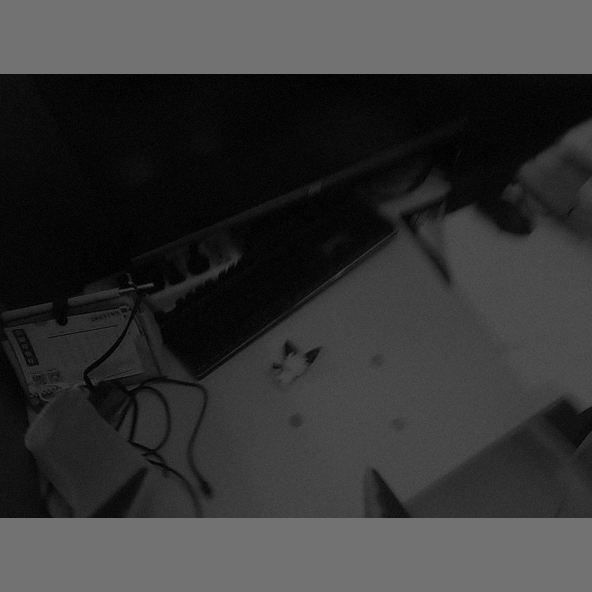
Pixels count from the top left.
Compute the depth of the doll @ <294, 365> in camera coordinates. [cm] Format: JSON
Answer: {"estimate_cm": 69.0}
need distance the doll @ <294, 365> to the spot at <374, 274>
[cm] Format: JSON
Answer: {"estimate_cm": 24.4}
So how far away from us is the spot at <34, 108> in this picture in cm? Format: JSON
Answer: {"estimate_cm": 59.8}
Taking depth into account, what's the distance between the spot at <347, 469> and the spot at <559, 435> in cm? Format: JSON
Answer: {"estimate_cm": 90.3}
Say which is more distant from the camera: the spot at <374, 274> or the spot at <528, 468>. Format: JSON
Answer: {"estimate": "spot at <528, 468>"}
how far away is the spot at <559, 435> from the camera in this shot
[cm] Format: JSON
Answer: {"estimate_cm": 124.0}
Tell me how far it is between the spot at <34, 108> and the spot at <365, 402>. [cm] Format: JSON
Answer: {"estimate_cm": 58.8}
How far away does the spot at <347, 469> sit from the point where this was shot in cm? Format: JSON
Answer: {"estimate_cm": 61.1}
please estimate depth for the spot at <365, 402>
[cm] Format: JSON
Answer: {"estimate_cm": 67.1}
